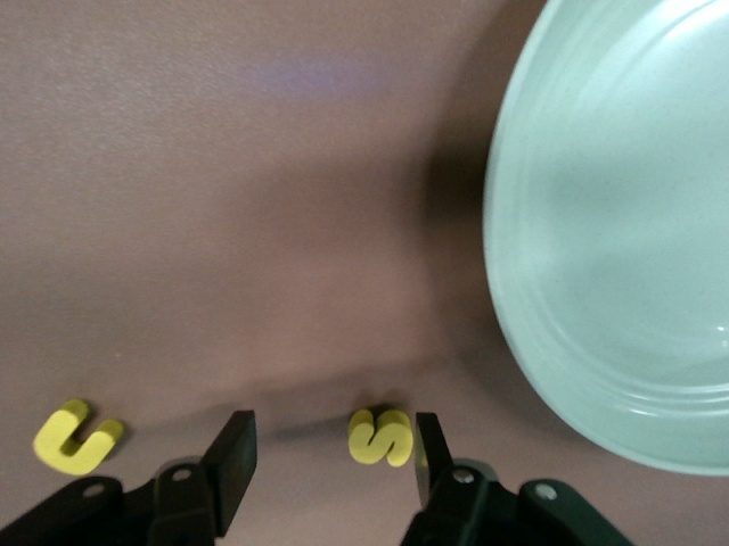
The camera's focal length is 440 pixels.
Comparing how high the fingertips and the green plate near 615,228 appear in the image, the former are lower.
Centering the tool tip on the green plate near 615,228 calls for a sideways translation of 9.5 cm to the right.
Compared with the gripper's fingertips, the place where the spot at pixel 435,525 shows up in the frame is lower.
